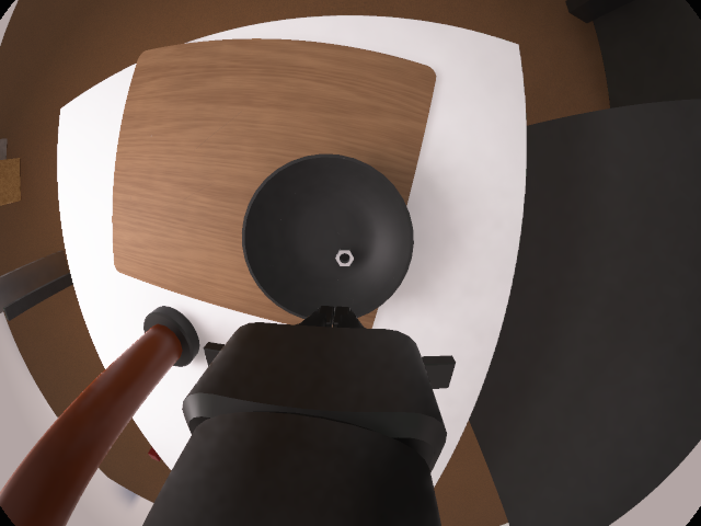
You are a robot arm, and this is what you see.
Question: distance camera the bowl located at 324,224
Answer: In camera coordinates, the bowl located at 324,224 has a depth of 260 millimetres.

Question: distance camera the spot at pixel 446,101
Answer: In camera coordinates, the spot at pixel 446,101 has a depth of 225 millimetres.

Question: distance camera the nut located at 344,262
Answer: In camera coordinates, the nut located at 344,262 has a depth of 266 millimetres.

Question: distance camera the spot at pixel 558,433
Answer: In camera coordinates, the spot at pixel 558,433 has a depth of 392 millimetres.

